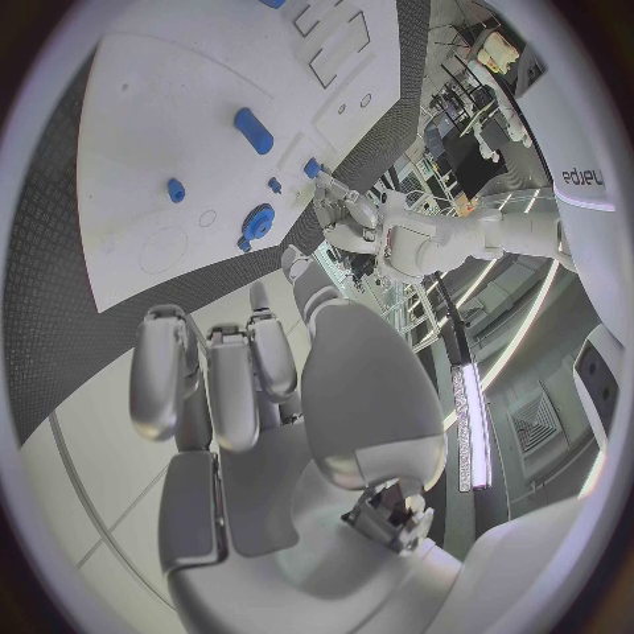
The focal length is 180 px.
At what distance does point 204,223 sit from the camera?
19.1 centimetres

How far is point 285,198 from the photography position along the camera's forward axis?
0.294 m

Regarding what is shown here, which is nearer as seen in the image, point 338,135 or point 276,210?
point 338,135

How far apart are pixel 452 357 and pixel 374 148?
0.604 m

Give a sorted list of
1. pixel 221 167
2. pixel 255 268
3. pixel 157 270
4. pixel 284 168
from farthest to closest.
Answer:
pixel 255 268 → pixel 284 168 → pixel 157 270 → pixel 221 167

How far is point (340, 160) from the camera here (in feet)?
0.996

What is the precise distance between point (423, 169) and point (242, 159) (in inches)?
169.27

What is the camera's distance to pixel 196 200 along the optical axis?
0.500 ft

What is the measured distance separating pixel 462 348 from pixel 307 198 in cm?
69.5

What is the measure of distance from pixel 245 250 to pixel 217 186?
135 mm

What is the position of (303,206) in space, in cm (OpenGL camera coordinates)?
(-1.8, 19.7, -37.0)

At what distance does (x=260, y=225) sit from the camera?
270 millimetres

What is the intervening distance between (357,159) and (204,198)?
354 millimetres

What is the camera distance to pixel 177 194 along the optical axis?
108 mm

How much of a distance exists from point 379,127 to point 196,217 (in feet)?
1.237

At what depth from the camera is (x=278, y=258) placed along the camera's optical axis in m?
0.527

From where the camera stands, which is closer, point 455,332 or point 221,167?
point 221,167

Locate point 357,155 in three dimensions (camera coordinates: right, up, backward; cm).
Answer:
(10.4, 29.3, -33.2)

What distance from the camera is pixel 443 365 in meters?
2.067

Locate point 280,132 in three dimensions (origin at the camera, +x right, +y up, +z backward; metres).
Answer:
(-0.035, 0.170, -0.162)

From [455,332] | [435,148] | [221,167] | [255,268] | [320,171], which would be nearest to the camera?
[221,167]

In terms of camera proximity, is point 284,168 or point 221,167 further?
point 284,168

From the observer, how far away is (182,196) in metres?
0.112
